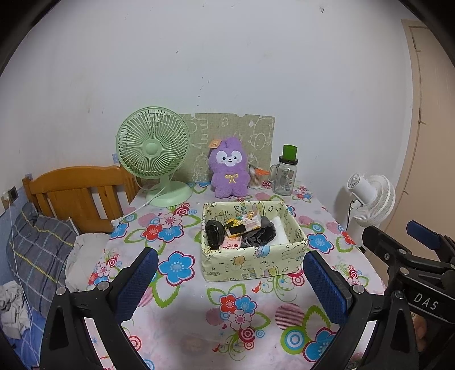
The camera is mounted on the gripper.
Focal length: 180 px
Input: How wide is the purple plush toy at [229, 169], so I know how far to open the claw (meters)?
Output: 0.134 m
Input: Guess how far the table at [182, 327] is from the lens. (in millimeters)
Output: 233 mm
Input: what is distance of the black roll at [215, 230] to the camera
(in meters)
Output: 0.323 m
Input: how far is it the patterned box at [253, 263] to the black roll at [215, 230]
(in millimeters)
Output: 93 mm
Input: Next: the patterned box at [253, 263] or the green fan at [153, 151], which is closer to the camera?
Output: the patterned box
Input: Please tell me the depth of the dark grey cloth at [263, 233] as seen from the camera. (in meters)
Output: 0.371 m
